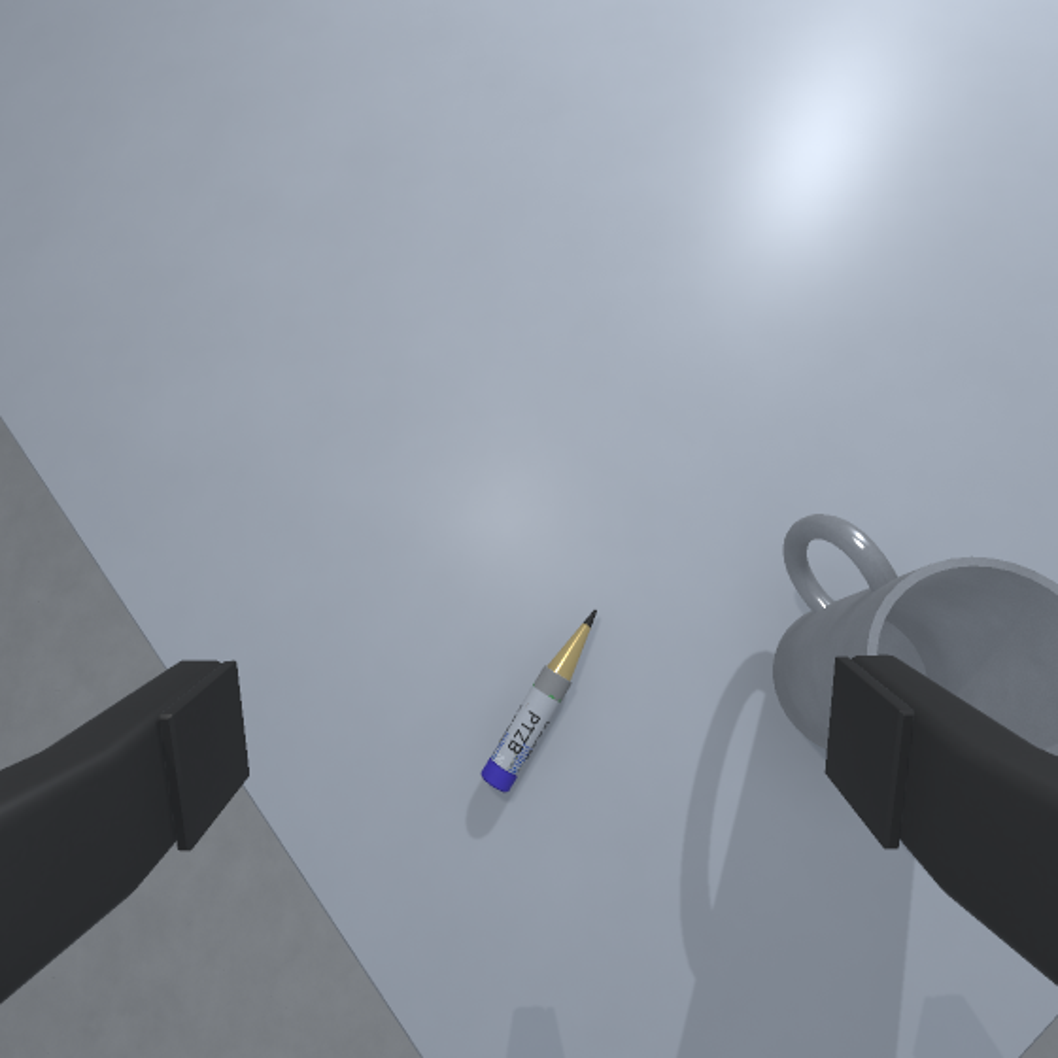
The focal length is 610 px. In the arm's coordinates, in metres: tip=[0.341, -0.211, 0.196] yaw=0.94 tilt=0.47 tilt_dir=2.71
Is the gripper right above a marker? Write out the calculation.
Marker: pixel (535, 713)
Going straight down, the gripper lands at: (578, 700)
Gap right in the image ≈ -0.020 m
Gap up in the image ≈ -0.005 m
Image right, in the arm's axes = (cos(yaw), sin(yaw)) = (cos(0.94), sin(0.94)) = (0.590, 0.808)
Image up, in the arm's axes = (-sin(yaw), cos(yaw)) = (-0.808, 0.590)
Move = gap right × image right + gap up × image up = -0.020 × (0.590, 0.808) + (-0.005) × (-0.808, 0.590) = (-0.008, -0.019) m
Target = tip + move = (0.341, -0.211) + (-0.008, -0.019) = (0.333, -0.230) m
Distance to move = √((-0.008)² + (-0.019)²) = 0.021 m
Lined up (within 0.02 m)? 0.021 ≥ 0.02, so no
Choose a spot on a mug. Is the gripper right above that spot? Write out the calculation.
Mug: pixel (932, 628)
Going straight down, the gripper lands at: (578, 700)
Gap right in the image ≈ 0.159 m
Gap up in the image ≈ 0.030 m
Image right, in the arm's axes = (cos(yaw), sin(yaw)) = (cos(0.94), sin(0.94)) = (0.590, 0.808)
Image up, in the arm's axes = (-sin(yaw), cos(yaw)) = (-0.808, 0.590)
Move = gap right × image right + gap up × image up = 0.159 × (0.590, 0.808) + 0.030 × (-0.808, 0.590) = (0.070, 0.146) m
Target = tip + move = (0.341, -0.211) + (0.070, 0.146) = (0.411, -0.065) m
Distance to move = √(0.070² + 0.146²) = 0.162 m
Lined up (within 0.02 m)? 0.162 ≥ 0.02, so no
